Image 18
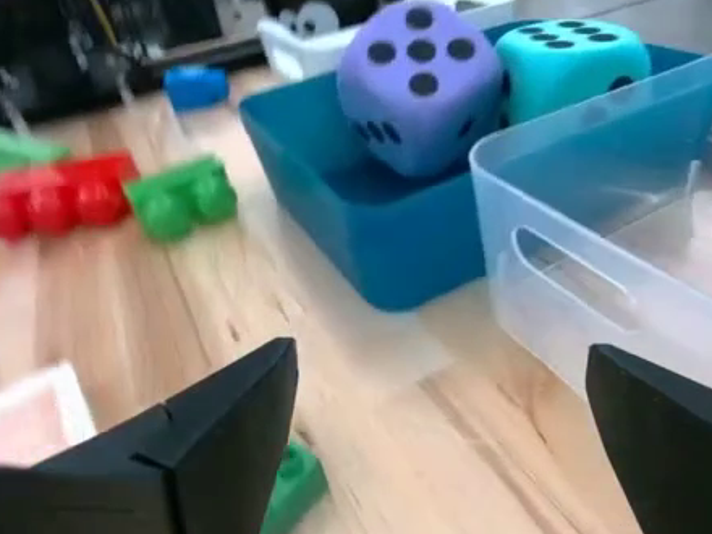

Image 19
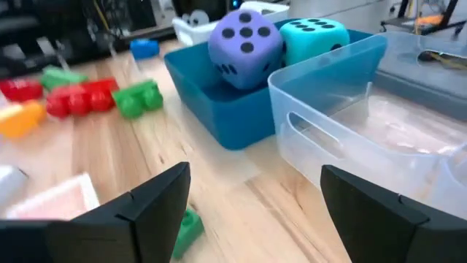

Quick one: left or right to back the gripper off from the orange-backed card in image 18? Right.
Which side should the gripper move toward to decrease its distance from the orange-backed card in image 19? Left.
